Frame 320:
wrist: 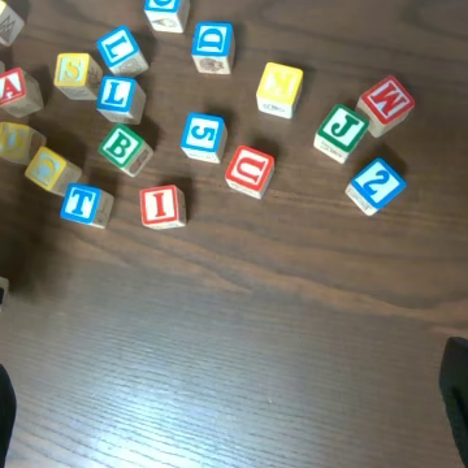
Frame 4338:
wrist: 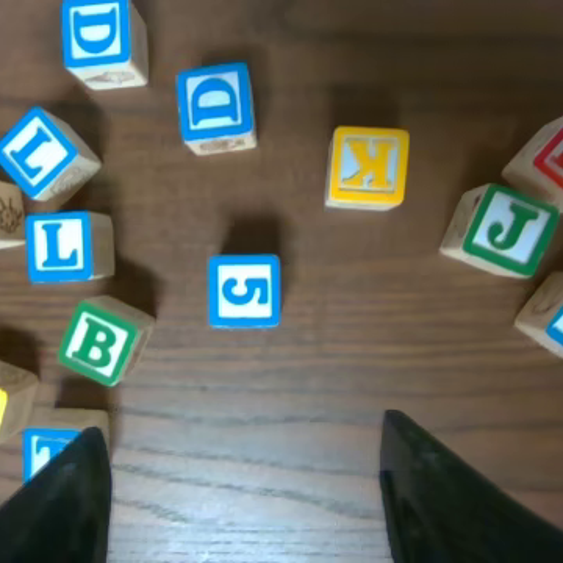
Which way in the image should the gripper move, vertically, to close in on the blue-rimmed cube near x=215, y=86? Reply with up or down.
up
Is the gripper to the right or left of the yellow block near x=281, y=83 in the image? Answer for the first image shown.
left
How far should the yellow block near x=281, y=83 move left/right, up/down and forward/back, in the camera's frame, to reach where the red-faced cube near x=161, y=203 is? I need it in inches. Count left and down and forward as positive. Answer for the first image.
[+3.7, +3.7, +0.2]
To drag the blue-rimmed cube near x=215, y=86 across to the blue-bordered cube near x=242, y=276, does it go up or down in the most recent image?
down
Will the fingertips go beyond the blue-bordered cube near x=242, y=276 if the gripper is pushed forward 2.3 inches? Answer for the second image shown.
no
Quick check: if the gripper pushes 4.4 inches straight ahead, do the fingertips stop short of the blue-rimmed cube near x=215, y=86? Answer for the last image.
yes
